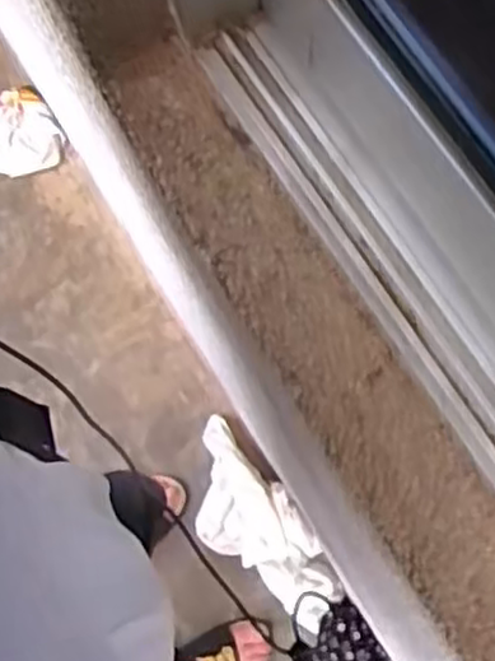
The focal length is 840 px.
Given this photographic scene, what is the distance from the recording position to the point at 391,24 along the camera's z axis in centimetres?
40.0

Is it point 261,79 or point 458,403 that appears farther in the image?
point 261,79

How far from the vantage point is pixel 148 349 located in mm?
1384

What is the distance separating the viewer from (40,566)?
1.188ft

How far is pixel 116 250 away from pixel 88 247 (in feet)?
0.157

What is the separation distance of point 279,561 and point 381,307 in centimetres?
88.6

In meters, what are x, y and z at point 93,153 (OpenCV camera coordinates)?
(-0.305, -0.353, 1.684)

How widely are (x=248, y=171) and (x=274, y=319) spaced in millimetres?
89

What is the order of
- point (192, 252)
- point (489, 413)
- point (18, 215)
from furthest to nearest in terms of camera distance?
point (18, 215), point (192, 252), point (489, 413)

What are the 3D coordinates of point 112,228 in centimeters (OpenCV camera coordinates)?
(-22.8, -17.4, 144.1)

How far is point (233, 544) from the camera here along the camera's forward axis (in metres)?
1.297

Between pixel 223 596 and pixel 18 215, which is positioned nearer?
pixel 223 596

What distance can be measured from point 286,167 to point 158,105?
0.087 meters

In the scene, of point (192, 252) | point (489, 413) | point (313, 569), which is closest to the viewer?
point (489, 413)

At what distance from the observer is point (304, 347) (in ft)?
1.534

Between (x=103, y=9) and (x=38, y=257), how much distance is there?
102.6 centimetres

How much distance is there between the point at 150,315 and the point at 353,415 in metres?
0.977

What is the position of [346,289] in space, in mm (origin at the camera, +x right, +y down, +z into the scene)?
(56, -23, 471)

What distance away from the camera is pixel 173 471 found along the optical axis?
135.3cm

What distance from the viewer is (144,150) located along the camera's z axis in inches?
19.82

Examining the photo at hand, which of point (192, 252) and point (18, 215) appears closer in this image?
point (192, 252)

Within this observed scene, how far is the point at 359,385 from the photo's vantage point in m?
0.460

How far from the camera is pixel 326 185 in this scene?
1.584 feet
